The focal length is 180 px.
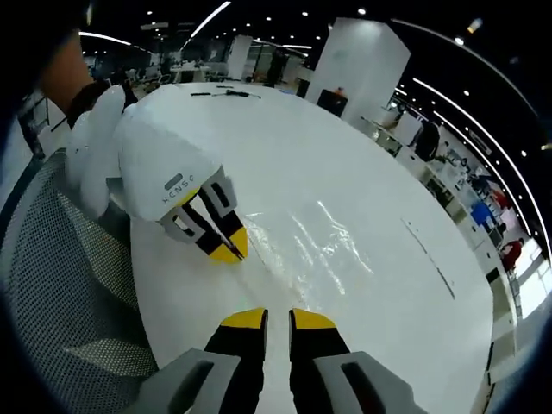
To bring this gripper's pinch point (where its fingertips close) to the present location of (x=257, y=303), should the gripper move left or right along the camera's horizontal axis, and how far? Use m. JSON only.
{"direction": "left", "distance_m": 0.034}

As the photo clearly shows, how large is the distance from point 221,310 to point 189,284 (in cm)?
4.8

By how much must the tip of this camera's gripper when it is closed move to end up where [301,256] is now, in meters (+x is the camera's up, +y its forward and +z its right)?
(0.002, 0.127, 0.023)

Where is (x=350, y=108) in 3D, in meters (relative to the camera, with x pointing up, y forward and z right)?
(1.413, 1.857, 0.931)

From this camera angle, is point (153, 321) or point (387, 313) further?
point (387, 313)

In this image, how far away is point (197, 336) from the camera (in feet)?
0.487

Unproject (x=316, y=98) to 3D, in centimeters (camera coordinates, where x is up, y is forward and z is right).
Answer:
(167.6, 207.8, 53.9)

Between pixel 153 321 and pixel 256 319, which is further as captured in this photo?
pixel 153 321

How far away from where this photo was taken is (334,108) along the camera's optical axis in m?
1.916

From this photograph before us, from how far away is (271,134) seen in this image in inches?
20.69

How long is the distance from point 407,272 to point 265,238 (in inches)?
11.72

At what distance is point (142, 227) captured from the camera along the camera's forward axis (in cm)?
20.9

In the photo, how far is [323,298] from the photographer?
0.716ft

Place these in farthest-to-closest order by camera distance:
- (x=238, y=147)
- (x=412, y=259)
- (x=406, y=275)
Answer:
(x=238, y=147) > (x=412, y=259) > (x=406, y=275)

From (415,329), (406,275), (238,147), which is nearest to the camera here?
(415,329)

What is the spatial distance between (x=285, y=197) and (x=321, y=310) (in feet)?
0.667

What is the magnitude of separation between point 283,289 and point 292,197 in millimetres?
178

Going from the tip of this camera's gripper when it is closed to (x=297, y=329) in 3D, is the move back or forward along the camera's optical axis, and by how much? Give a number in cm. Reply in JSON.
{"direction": "back", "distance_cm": 4.5}

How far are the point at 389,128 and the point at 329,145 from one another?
6.453 feet

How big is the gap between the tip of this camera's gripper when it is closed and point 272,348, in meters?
0.093

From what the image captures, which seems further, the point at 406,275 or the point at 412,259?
the point at 412,259

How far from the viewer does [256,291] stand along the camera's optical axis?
0.203 metres

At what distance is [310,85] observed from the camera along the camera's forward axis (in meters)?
2.039

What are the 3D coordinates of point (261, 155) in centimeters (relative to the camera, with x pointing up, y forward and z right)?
(15.3, 41.6, -3.7)

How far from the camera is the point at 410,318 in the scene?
0.219 metres

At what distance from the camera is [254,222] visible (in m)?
0.273

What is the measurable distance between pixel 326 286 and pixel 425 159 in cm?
226.6
